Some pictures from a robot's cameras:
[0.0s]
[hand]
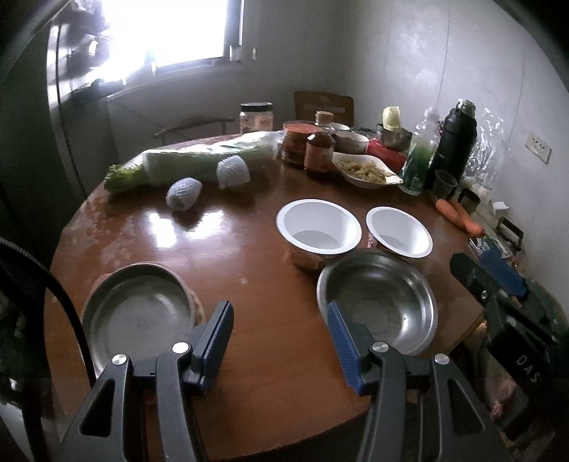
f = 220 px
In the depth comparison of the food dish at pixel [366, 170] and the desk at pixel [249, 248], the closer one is the desk.
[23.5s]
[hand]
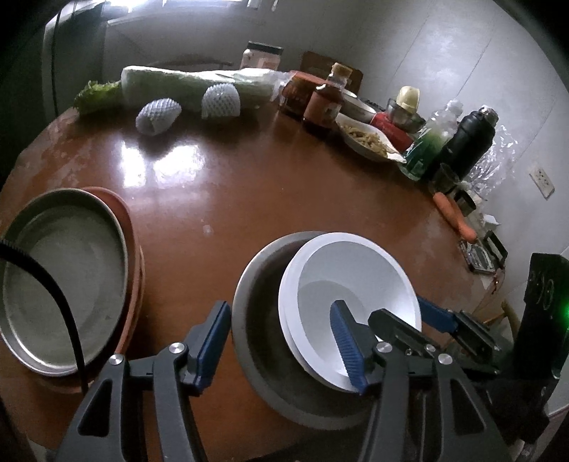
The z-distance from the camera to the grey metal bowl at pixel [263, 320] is 12.6cm.
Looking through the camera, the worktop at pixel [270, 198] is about 24.0cm away.
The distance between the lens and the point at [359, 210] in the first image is 39.3cm.
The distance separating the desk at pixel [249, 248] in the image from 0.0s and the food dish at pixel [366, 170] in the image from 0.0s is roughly 35.0cm.
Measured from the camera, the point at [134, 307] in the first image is 19.2cm away.
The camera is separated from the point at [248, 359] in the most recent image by 10.6cm.
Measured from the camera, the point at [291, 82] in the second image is 34.7cm away.
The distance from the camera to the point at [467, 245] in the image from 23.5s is 35.7cm.
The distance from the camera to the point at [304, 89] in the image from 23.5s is 34.7cm.
